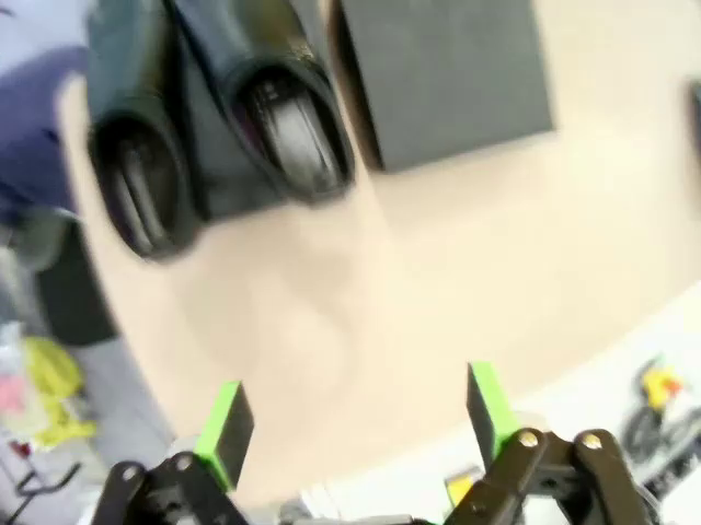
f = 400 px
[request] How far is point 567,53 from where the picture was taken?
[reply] Depth: 44.4 centimeters.
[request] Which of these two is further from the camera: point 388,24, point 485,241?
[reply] Farther: point 485,241
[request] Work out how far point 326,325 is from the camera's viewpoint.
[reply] Roughly 43.7 centimeters from the viewpoint.
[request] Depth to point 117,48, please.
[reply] 23.8 centimeters from the camera.
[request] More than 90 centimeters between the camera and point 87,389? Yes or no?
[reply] yes
